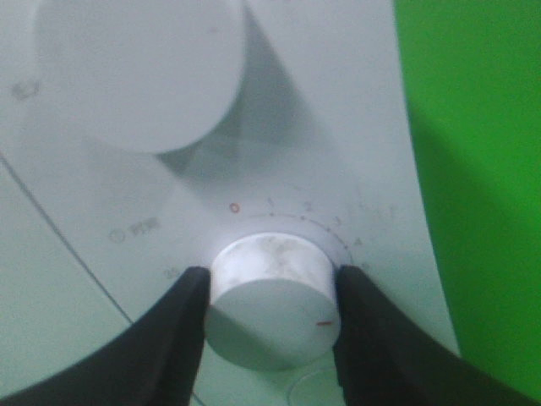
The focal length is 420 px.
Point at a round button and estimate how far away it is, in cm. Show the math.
Pixel: (145, 74)
Endpoints: (42, 76), (242, 76)
Size in the image = 242 − 42 = 200 px
Physical size ≈ 3.6 cm
Distance = focal length × physical size ÷ size in the image = 420 × 3.6 ÷ 200 = 7.6 cm
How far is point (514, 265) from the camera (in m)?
0.22
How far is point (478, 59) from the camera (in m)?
0.44
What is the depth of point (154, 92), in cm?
8.0
